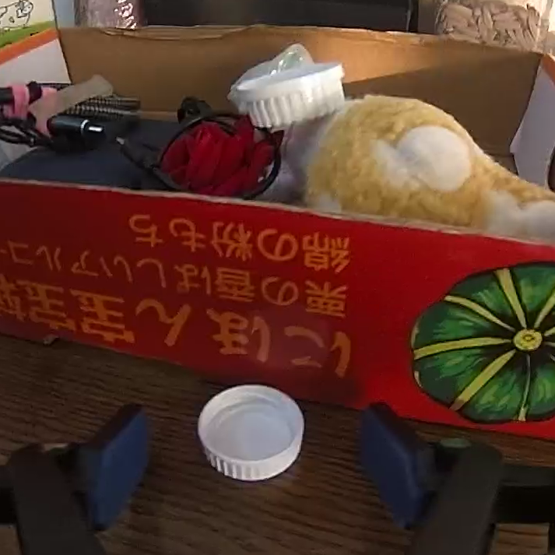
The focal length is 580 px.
Jaw opening for the white bottle cap located at x=247, y=426?
2.9 centimetres
Distance of the red cardboard box located at x=447, y=324 from the lens?
14.5 centimetres
Camera-to-white bottle cap located at x=247, y=426 range?
16.1 centimetres
